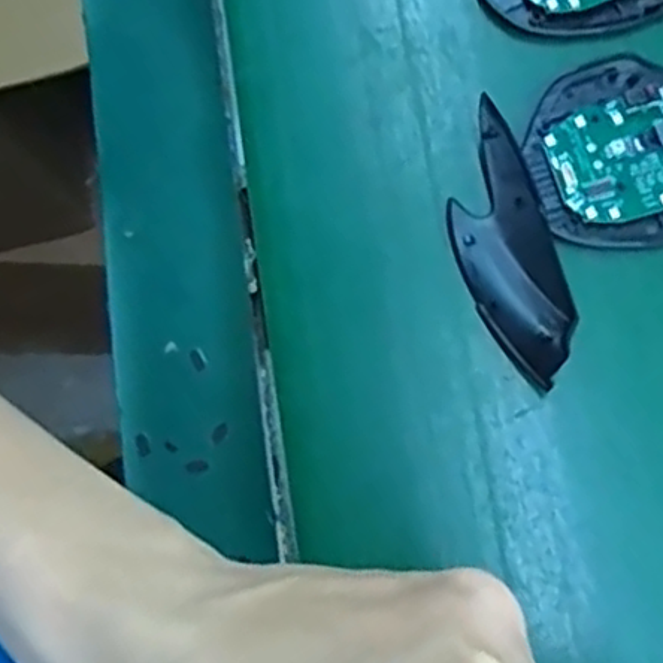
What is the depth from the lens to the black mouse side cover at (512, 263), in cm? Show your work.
Edges: (479, 103), (568, 358)
Physical size parallel to the image plane ≈ 9.6 cm
Size in pixels = √((568 - 479)² + (358 - 103)²) = 270 px
Focal length ≈ 910 px
Depth = focal length · physical size / size in pixels = 910 · 9.6 / 270 = 32.4 cm
